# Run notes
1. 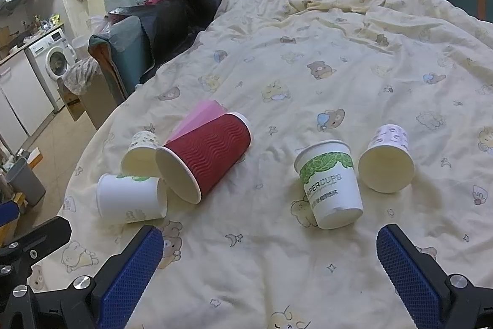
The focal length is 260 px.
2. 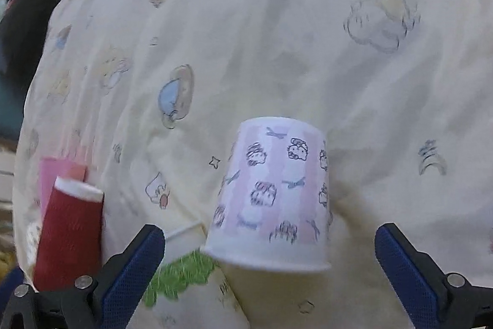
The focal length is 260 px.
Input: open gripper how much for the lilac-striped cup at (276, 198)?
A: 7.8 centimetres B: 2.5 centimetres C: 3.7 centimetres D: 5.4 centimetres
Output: D
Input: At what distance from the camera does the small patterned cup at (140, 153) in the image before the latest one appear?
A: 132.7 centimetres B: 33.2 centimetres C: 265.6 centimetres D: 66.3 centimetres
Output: B
